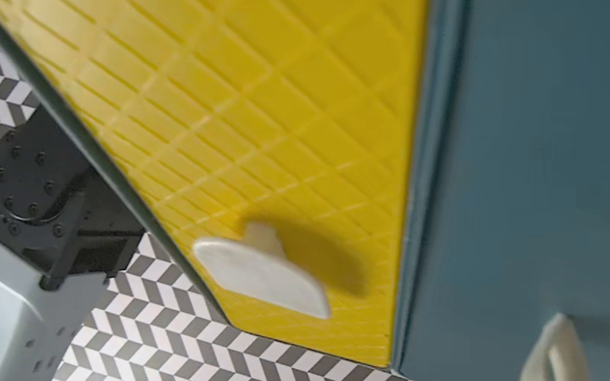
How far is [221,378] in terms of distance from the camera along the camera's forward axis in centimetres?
59.4

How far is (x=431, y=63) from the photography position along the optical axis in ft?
0.22

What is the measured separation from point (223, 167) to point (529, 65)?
0.203 feet

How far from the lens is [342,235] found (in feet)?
0.38

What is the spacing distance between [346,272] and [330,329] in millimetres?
51

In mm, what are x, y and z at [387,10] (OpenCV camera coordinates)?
(10, -19, 64)

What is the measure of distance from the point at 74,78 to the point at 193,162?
0.084 feet

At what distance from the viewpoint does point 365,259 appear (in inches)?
4.76

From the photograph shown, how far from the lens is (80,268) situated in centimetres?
30.0

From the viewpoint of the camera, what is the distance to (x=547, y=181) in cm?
7.8

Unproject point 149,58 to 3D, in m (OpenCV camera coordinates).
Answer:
(-0.025, -0.019, 0.086)

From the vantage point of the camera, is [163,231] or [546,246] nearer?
[546,246]

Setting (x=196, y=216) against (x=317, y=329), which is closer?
(x=196, y=216)

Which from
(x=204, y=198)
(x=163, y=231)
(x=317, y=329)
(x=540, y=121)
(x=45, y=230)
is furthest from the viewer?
(x=45, y=230)

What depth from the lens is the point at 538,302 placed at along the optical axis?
0.371ft

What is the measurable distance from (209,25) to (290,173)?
0.107 feet

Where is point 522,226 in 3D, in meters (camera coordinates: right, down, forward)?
(0.038, 0.006, 0.091)

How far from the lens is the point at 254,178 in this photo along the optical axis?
106 mm

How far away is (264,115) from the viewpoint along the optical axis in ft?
0.29

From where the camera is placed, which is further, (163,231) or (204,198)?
(163,231)

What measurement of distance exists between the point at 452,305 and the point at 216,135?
2.77 inches

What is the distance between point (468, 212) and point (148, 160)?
0.221 feet

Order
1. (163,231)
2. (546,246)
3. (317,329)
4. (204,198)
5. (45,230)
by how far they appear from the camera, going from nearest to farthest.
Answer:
(546,246) → (204,198) → (163,231) → (317,329) → (45,230)
